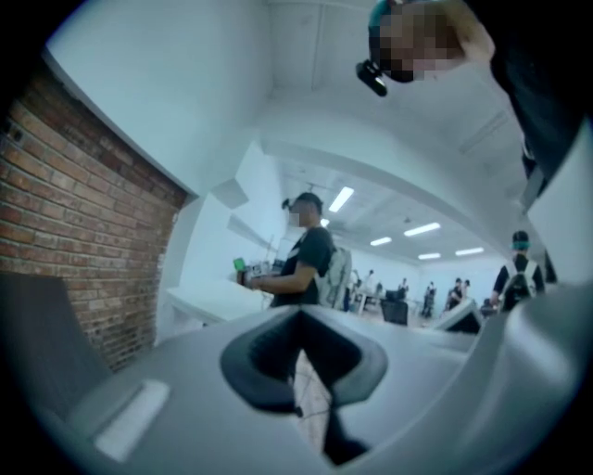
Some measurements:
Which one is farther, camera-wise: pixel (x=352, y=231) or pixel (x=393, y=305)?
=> Pixel (x=352, y=231)
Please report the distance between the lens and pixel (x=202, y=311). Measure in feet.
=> Roughly 2.0 ft
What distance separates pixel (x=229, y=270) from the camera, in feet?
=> Roughly 6.5 ft
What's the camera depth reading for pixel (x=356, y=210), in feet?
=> Roughly 12.7 ft
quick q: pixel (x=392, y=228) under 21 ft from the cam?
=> Yes
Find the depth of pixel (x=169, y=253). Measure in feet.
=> Roughly 2.5 ft
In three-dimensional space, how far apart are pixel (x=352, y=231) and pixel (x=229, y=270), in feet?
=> Roughly 13.4 ft
